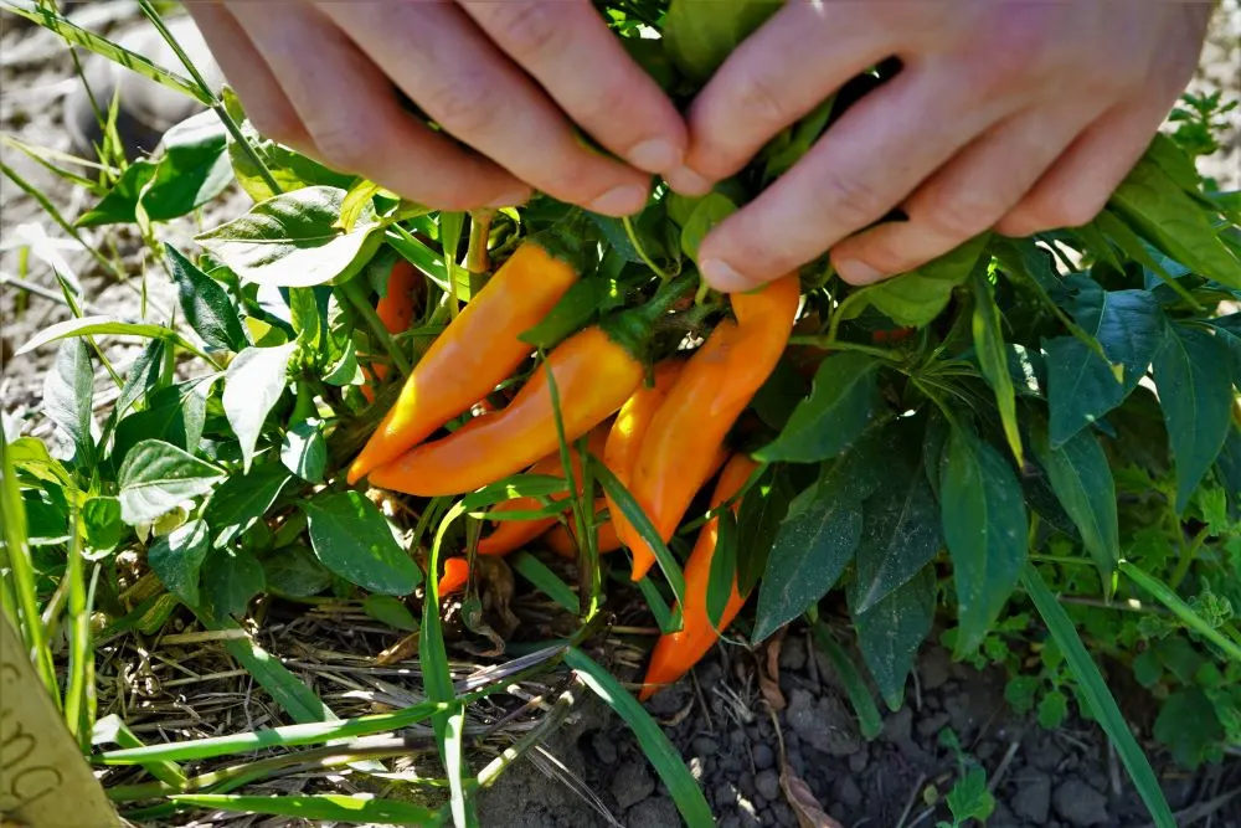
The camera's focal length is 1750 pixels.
**Question:** How much is the distance from the orange pepper at (695, 594) to the curved pepper at (531, 410)? Roughly is fine.
**Answer:** 8 cm

**Question:** Teleop here, how wide is the orange pepper at (695, 594) so I can set the jaws? Roughly is fine.
**Answer:** 2 cm

**Question:** I'm about to grab the curved pepper at (531, 410). How wide is it? Roughly is fine.
**Answer:** 2 cm

**Question:** What is the maximum extent of the green leaf at (982, 533)? Roughly is fine.
**Answer:** 6 cm

